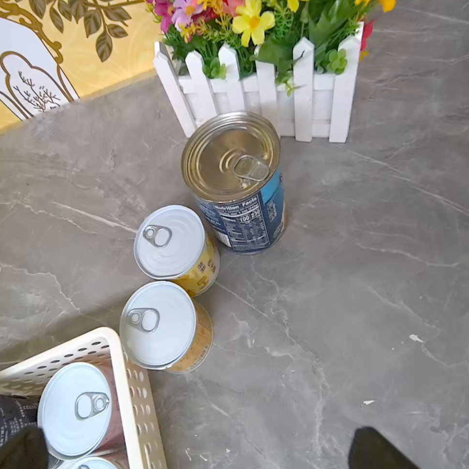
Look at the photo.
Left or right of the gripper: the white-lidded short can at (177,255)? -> left
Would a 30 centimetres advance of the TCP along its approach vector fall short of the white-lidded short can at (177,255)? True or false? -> false
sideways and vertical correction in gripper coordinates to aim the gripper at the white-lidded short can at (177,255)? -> 1.5 centimetres to the left and 5.3 centimetres down
